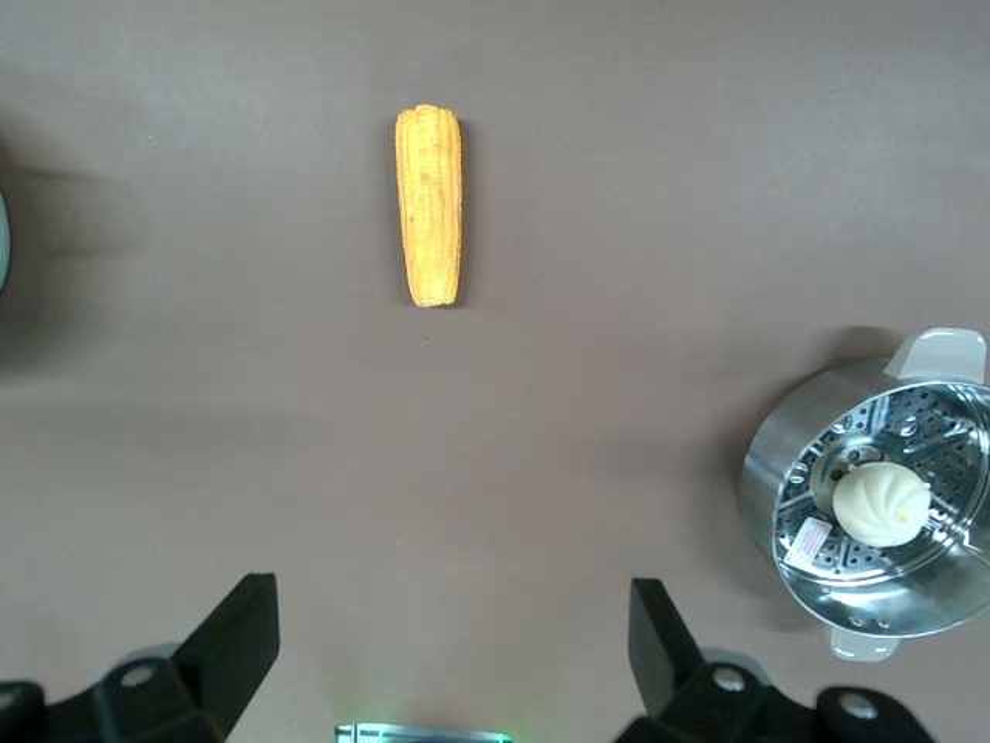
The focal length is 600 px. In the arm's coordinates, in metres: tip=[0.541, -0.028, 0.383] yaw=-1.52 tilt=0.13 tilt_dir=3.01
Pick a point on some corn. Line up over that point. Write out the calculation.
Corn: pixel (427, 132)
Where the gripper would land: (492, 335)
Offset right in the image ≈ -0.046 m
Offset up in the image ≈ 0.165 m
Image right, in the arm's axes = (cos(yaw), sin(yaw)) = (cos(-1.52), sin(-1.52)) = (0.051, -0.999)
Image up, in the arm's axes = (-sin(yaw), cos(yaw)) = (0.999, 0.051)
Move = offset right × image right + offset up × image up = -0.046 × (0.051, -0.999) + 0.165 × (0.999, 0.051) = (0.162, 0.054) m
Target = tip + move = (0.541, -0.028) + (0.162, 0.054) = (0.703, 0.026) m
Distance to move = √(0.162² + 0.054²) = 0.171 m
Lined up before moving (within 0.02 m)? 0.171 ≥ 0.02, so no
